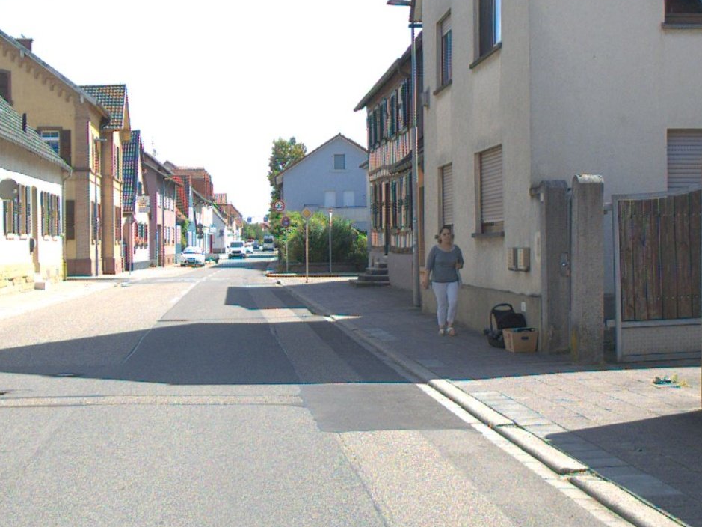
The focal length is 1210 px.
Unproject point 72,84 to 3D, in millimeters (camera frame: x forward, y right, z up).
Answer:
(57875, -13469, 8251)

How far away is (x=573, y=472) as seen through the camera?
317 inches

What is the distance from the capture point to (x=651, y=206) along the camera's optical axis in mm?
14227

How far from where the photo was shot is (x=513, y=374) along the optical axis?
44.3 feet

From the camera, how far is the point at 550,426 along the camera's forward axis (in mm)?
9961

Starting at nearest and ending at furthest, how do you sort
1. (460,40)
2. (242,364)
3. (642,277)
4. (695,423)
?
(695,423) < (642,277) < (242,364) < (460,40)

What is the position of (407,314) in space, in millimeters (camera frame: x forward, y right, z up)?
(24477, 1148, -974)

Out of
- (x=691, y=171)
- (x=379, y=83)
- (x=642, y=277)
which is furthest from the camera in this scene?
(x=379, y=83)

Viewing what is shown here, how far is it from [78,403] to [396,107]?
2642 centimetres

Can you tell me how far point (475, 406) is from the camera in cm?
1124

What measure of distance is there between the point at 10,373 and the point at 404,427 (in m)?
6.45

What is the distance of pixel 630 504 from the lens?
702cm

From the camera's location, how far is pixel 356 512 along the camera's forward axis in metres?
7.00

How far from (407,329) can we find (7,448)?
11901 millimetres

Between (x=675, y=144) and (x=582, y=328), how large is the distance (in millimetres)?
3829

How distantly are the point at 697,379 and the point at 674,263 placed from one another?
2.28 m

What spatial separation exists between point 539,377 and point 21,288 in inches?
1112

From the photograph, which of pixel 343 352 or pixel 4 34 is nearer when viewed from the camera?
pixel 343 352

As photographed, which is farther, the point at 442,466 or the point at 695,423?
the point at 695,423

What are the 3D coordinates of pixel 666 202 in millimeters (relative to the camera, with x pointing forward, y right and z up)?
(14252, 3680, 679)

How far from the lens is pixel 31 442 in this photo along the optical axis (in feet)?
30.8

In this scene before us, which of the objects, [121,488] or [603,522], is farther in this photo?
[121,488]

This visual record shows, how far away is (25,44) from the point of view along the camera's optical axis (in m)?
64.4
